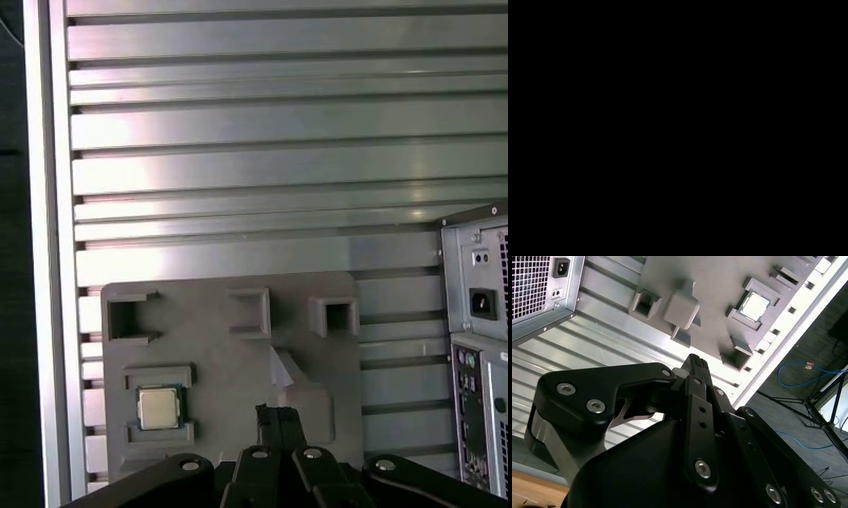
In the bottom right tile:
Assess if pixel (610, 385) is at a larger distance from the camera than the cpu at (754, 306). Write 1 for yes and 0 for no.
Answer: 0
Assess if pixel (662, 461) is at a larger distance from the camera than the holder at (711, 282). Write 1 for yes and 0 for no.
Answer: 0
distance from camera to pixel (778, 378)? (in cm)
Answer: 135.4 cm
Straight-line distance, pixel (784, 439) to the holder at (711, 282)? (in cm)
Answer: 165.9 cm
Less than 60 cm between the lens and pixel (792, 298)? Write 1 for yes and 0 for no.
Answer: 1
